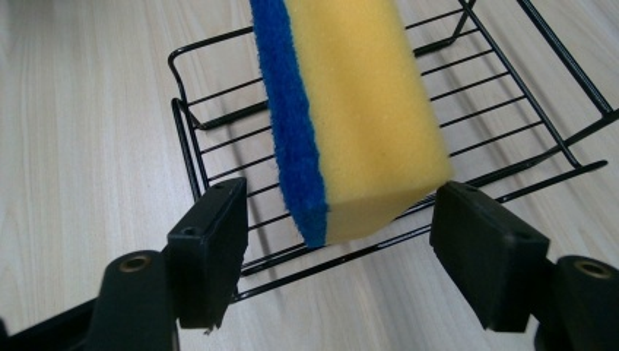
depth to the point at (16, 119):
25.0 cm
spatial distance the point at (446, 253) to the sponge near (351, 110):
5.3 cm
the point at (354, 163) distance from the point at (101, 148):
23.4 cm
